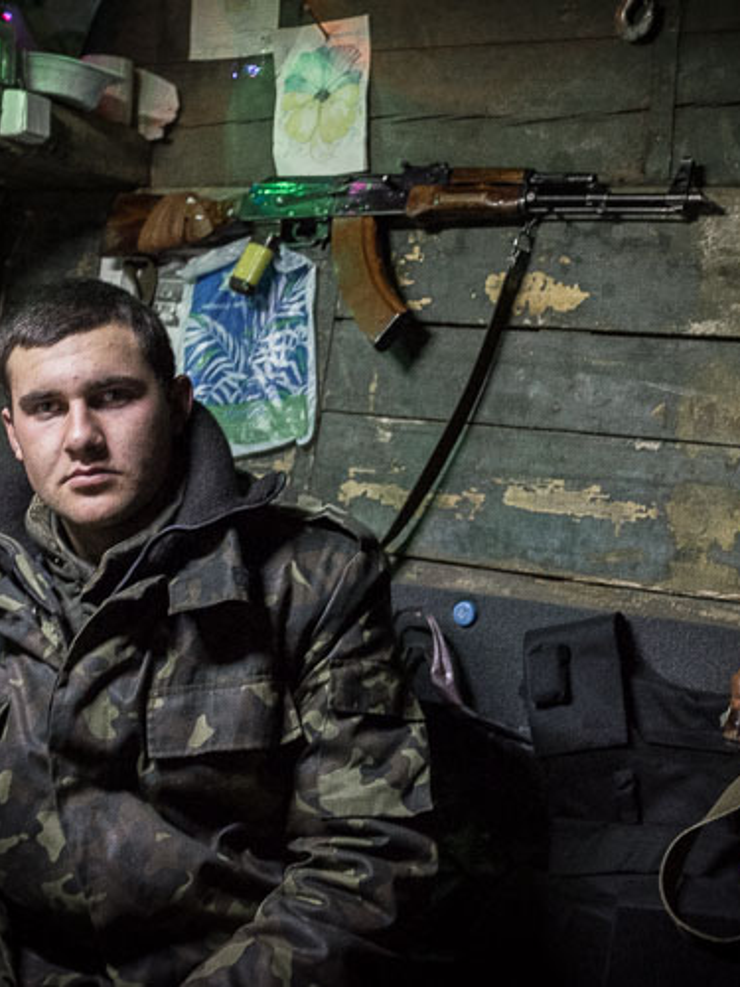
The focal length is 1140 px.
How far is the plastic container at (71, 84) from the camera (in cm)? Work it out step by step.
Edges: (25, 55), (114, 84)
Real size ~ 21.8 cm
Apparent size = sqrt((114 - 25)**2 + (84 - 55)**2) = 94 px
Depth = focal length * real size / apparent size = 1140 * 21.8 / 94 = 264.4 cm
